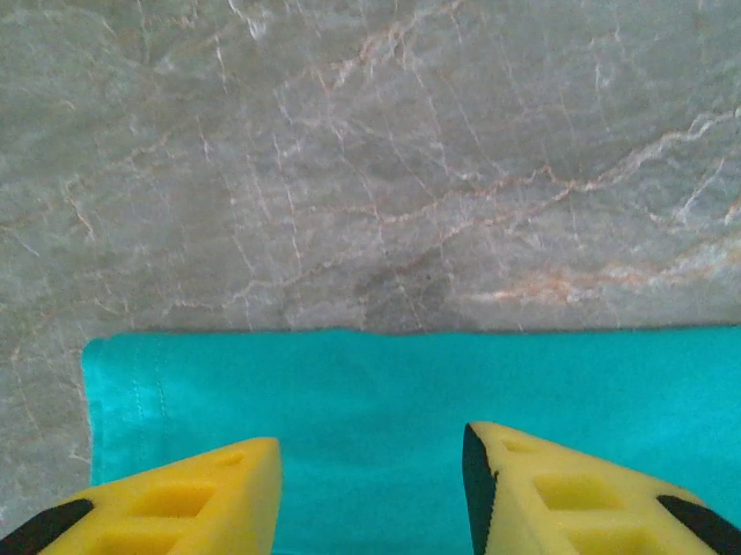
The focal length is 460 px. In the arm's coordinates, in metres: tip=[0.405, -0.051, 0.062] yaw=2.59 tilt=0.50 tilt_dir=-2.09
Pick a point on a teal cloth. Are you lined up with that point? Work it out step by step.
Teal cloth: pixel (368, 411)
Where the gripper would land: (375, 399)
Gap right in the picture ≈ -0.002 m
Gap up in the picture ≈ -0.004 m
Picture right, in the arm's axes = (cos(yaw), sin(yaw)) = (cos(2.59), sin(2.59)) = (-0.852, 0.524)
Picture up, in the arm's axes = (-sin(yaw), cos(yaw)) = (-0.524, -0.852)
Move = gap right * picture right + gap up * picture up = -0.002 * (-0.852, 0.524) + (-0.004) * (-0.524, -0.852) = (0.004, 0.002) m
Goal = tip + move = (0.405, -0.051) + (0.004, 0.002) = (0.409, -0.049) m
Distance to move = sqrt(0.004^2 + 0.002^2) = 0.004 m
Lined up (within 0.02 m)? 0.004 < 0.02, so yes
